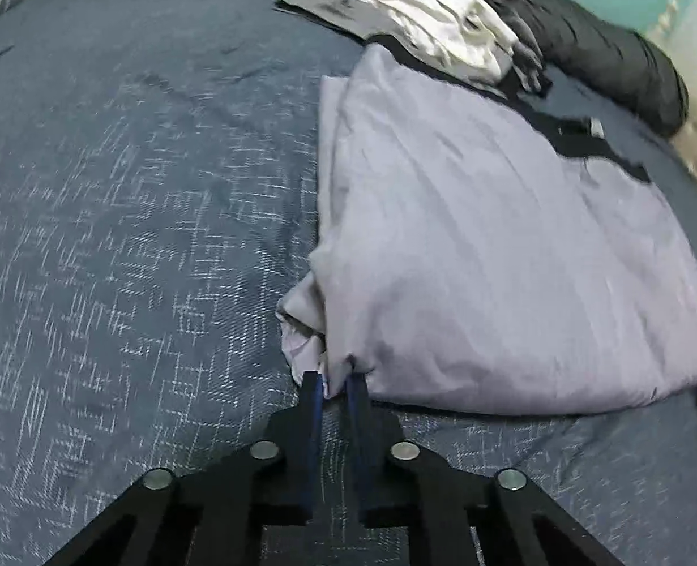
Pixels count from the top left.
The depth of the spot at pixel (546, 513) is 51 millimetres.
The camera's distance to the spot at pixel (82, 168) comes out to 155 millimetres.
The depth of the spot at pixel (584, 437) is 167 millimetres.
Of the spot at pixel (593, 186) and the spot at pixel (157, 213), nearest the camera position is the spot at pixel (157, 213).
The spot at pixel (516, 467) lies at roughly 150 millimetres from the camera.
The spot at pixel (313, 322) lies at roughly 144 millimetres from the camera.
